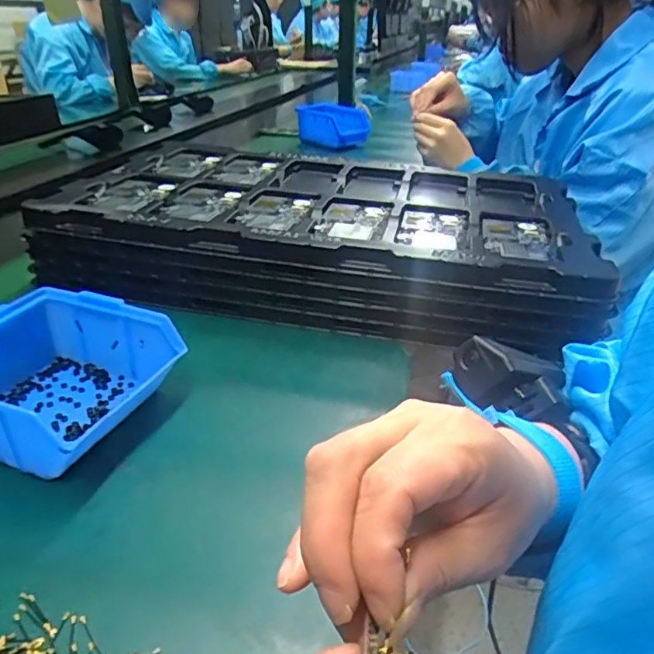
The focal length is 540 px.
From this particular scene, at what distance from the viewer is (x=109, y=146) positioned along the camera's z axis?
1184 mm

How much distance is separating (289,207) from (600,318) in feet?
1.08

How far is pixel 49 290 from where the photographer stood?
1.378 ft

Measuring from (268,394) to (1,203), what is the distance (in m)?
0.65

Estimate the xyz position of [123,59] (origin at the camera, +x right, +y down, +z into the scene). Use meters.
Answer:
(-0.639, -0.841, 1.696)

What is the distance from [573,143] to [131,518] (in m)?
0.70

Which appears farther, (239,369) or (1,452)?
(239,369)

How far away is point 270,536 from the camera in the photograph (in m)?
0.32

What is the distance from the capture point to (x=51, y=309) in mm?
424

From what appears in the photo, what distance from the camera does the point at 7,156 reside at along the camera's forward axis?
115.6 centimetres

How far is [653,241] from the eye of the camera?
725 mm

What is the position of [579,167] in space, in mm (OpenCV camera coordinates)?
(328, -207, 700)

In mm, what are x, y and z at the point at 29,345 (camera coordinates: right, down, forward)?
(-230, 15, 417)

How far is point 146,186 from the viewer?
2.045ft

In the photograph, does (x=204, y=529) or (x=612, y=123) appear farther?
(x=612, y=123)

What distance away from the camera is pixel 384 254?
0.48 m

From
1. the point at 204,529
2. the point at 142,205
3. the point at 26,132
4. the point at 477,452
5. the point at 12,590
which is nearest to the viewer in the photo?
the point at 477,452

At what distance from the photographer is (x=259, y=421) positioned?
1.333ft

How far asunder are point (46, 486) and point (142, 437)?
0.215 feet

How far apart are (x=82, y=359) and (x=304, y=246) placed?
210 mm

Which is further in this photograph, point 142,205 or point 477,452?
point 142,205

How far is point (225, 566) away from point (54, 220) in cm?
38.6

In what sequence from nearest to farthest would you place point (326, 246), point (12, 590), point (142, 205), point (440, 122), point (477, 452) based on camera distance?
point (477, 452)
point (12, 590)
point (326, 246)
point (142, 205)
point (440, 122)
